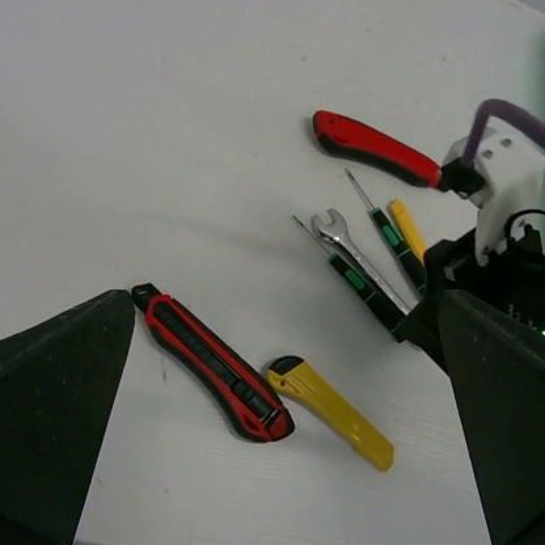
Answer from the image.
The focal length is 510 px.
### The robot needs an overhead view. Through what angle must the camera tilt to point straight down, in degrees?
23

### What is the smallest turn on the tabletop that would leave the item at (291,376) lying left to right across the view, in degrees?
35

